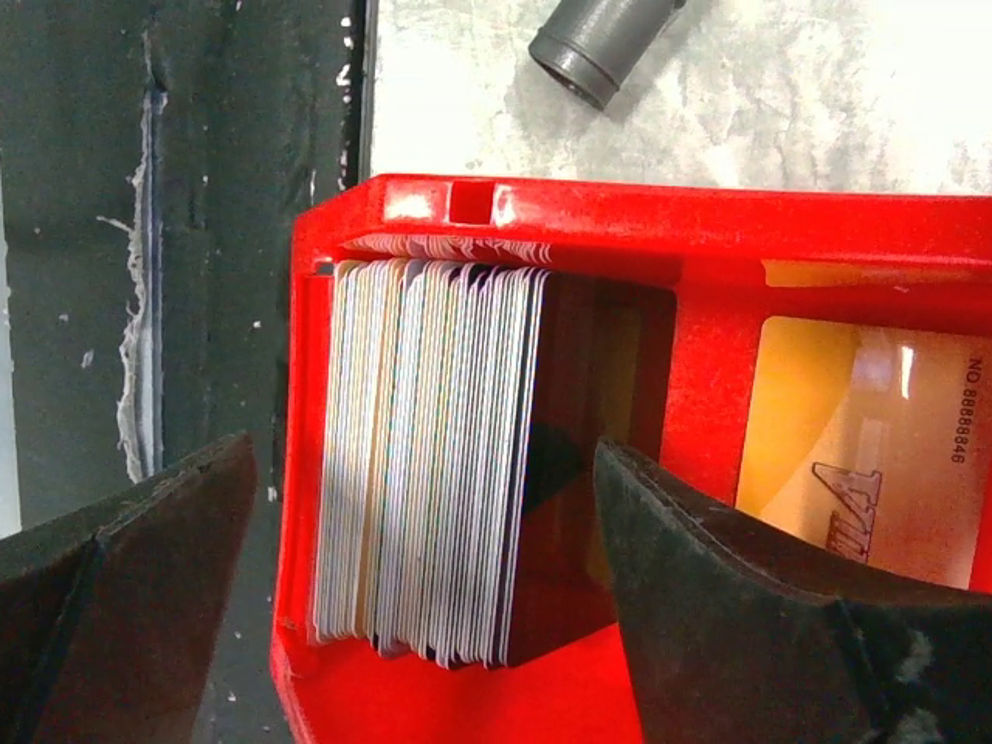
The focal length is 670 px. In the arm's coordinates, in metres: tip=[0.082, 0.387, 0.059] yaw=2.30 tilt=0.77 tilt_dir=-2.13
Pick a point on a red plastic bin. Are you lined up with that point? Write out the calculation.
Red plastic bin: pixel (910, 262)
Going straight down, the gripper lands at: (420, 453)
Gap right in the image ≈ 0.081 m
Gap up in the image ≈ 0.041 m
Image right, in the arm's axes = (cos(yaw), sin(yaw)) = (cos(2.30), sin(2.30)) = (-0.666, 0.746)
Image up, in the arm's axes = (-sin(yaw), cos(yaw)) = (-0.746, -0.666)
Move = gap right * image right + gap up * image up = 0.081 * (-0.666, 0.746) + 0.041 * (-0.746, -0.666) = (-0.085, 0.033) m
Goal = tip + move = (0.082, 0.387) + (-0.085, 0.033) = (-0.003, 0.420) m
Length of the move = sqrt((-0.085)^2 + 0.033^2) = 0.091 m
Lined up (within 0.02 m)? 0.091 >= 0.02, so no
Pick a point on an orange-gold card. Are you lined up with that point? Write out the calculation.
Orange-gold card: pixel (874, 406)
Going straight down, the gripper lands at: (420, 453)
Gap right in the image ≈ 0.093 m
Gap up in the image ≈ 0.012 m
Image right, in the arm's axes = (cos(yaw), sin(yaw)) = (cos(2.30), sin(2.30)) = (-0.666, 0.746)
Image up, in the arm's axes = (-sin(yaw), cos(yaw)) = (-0.746, -0.666)
Move = gap right * image right + gap up * image up = 0.093 * (-0.666, 0.746) + 0.012 * (-0.746, -0.666) = (-0.071, 0.061) m
Goal = tip + move = (0.082, 0.387) + (-0.071, 0.061) = (0.011, 0.448) m
Length of the move = sqrt((-0.071)^2 + 0.061^2) = 0.094 m
Lined up (within 0.02 m)? 0.094 >= 0.02, so no
